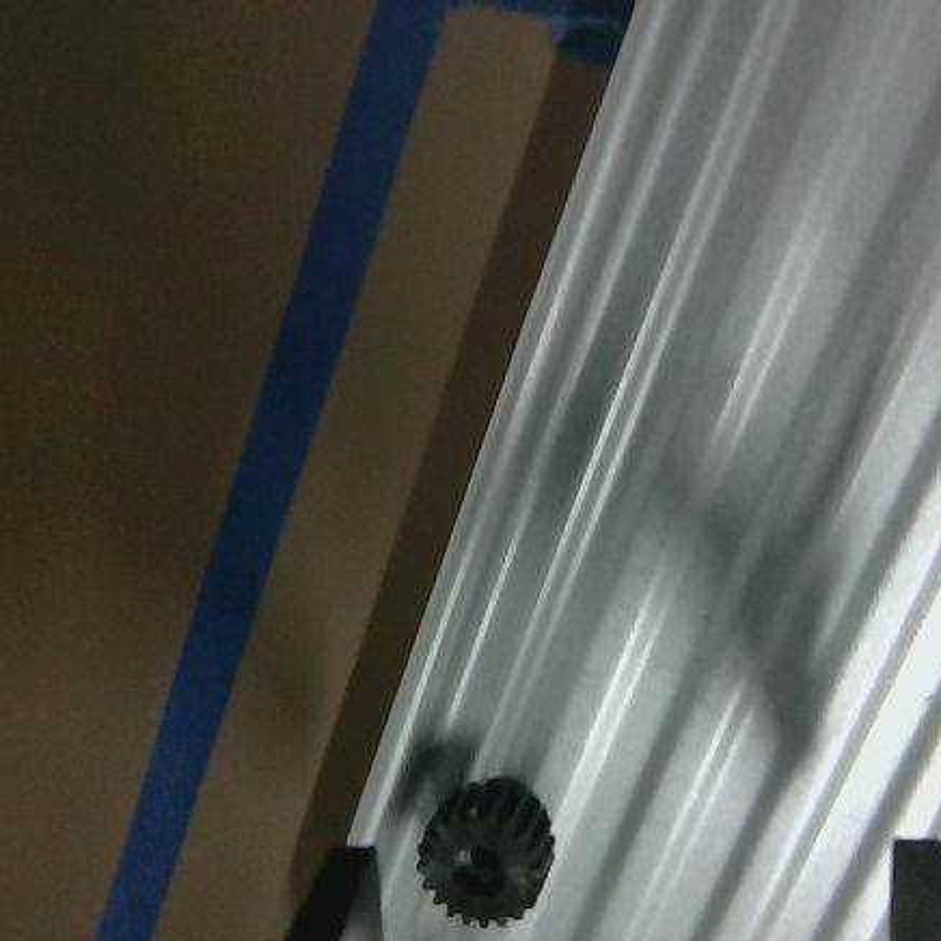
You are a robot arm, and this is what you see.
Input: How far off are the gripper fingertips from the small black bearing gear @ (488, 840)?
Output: 0.024 m in a straight line.
